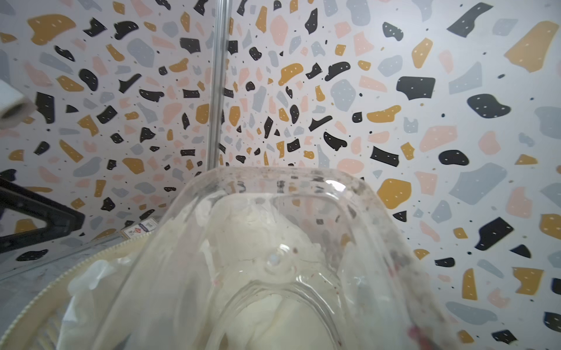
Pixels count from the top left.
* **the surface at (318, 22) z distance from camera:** 0.423 meters
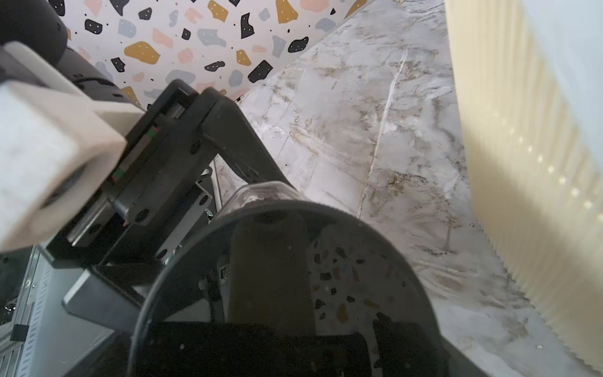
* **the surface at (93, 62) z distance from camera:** 0.514 meters
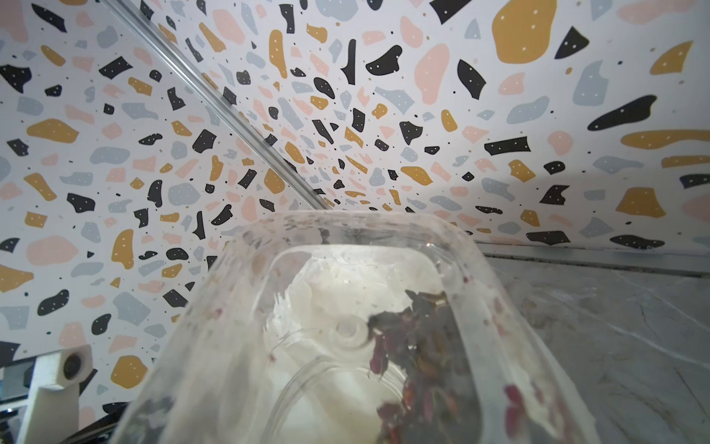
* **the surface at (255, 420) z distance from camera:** 0.135 meters
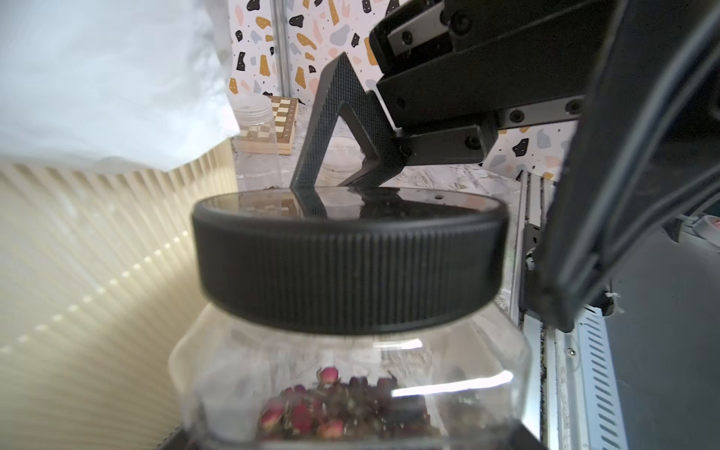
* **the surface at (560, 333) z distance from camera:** 0.361 meters
